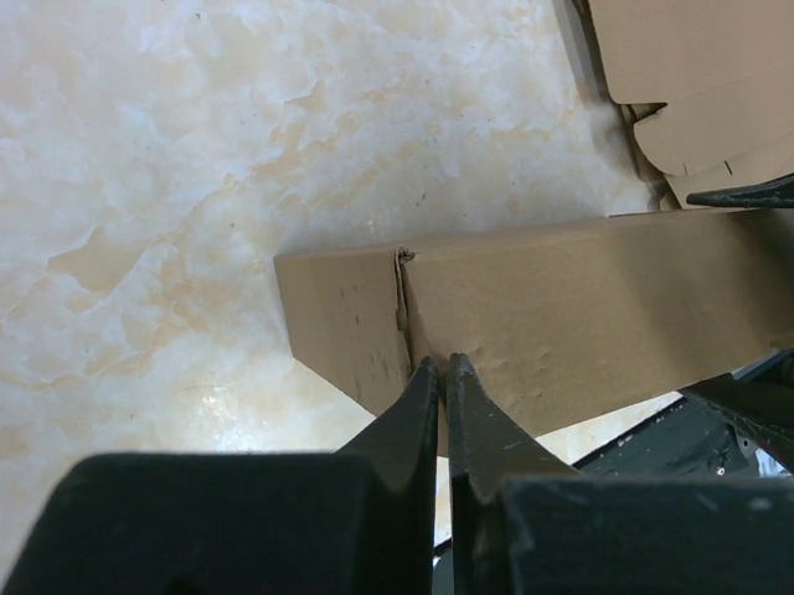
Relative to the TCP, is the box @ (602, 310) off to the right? Yep
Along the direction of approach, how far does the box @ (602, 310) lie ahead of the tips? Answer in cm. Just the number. 2.7
